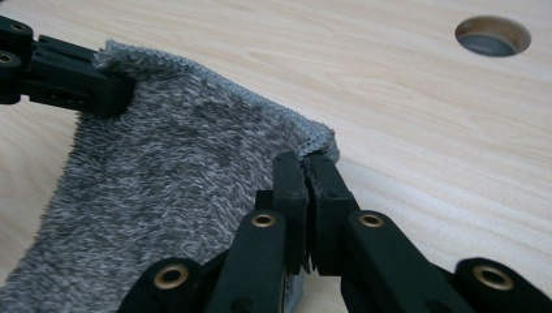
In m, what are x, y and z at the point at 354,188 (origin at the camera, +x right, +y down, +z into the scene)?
(0.047, 0.019, 0.167)

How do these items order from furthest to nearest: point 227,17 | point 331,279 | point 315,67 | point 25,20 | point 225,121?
1. point 25,20
2. point 227,17
3. point 315,67
4. point 331,279
5. point 225,121

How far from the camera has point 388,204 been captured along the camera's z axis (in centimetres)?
16.0

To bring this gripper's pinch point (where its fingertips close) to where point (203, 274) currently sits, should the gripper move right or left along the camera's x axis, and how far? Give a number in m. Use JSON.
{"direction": "left", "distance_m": 0.024}

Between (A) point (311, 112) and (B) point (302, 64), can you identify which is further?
(B) point (302, 64)

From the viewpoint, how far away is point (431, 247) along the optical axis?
145 mm

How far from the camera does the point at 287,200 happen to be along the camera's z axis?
72mm

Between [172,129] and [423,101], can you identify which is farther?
[423,101]

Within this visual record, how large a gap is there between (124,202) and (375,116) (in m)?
0.16

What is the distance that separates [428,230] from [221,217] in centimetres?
10.8

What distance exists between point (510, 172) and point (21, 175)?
1.074ft

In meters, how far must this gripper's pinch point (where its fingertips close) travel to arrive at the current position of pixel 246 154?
0.02

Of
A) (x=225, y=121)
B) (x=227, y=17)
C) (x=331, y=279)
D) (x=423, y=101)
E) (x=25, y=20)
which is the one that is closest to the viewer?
(x=225, y=121)

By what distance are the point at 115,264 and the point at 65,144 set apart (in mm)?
135

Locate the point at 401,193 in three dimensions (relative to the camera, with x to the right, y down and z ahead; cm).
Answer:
(7.2, 2.1, 16.2)

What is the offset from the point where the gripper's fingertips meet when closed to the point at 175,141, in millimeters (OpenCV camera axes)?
(-57, -14, 25)

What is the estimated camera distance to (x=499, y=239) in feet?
0.47

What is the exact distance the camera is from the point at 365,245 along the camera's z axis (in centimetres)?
6.1

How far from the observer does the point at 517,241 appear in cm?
14.1

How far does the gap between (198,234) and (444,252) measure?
124 millimetres

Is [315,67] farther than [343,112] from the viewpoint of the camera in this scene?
Yes

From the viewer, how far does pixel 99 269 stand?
13.7 centimetres

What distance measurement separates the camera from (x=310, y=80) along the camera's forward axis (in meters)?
0.22

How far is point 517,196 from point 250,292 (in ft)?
0.56

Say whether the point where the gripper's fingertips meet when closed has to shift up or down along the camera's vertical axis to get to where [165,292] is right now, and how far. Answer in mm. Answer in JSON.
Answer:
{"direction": "down", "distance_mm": 19}

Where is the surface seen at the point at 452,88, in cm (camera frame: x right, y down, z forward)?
(12.3, -4.8, 19.6)

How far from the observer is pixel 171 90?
0.417ft
